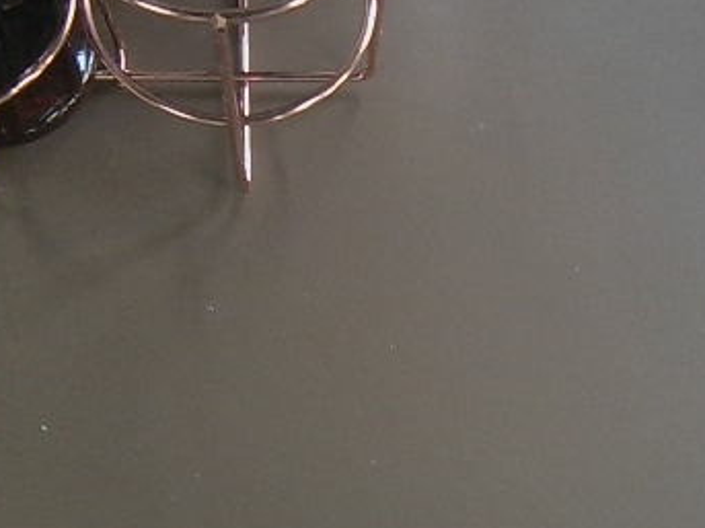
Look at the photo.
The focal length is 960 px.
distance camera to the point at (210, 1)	0.365 m
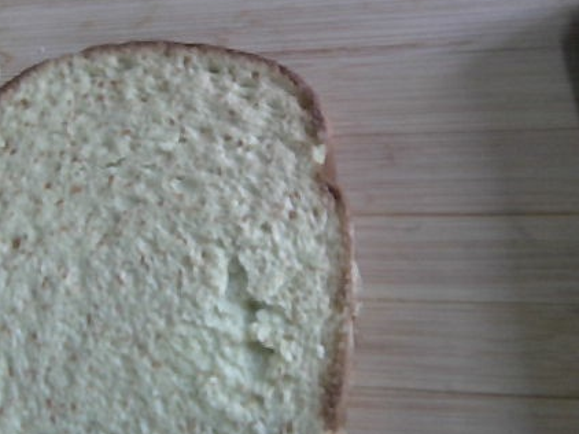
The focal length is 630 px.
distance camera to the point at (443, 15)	0.182 m
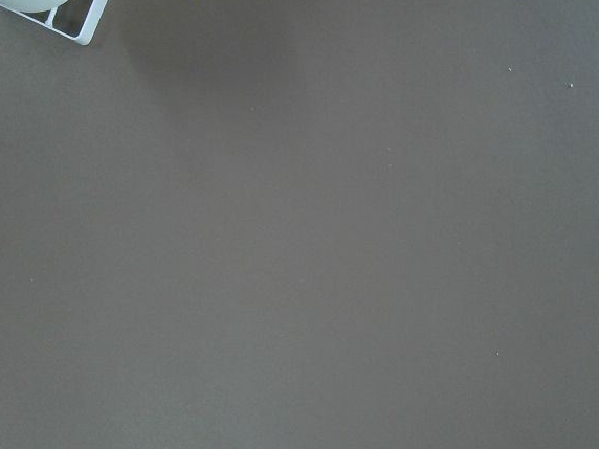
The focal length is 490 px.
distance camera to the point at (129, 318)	0.358 m
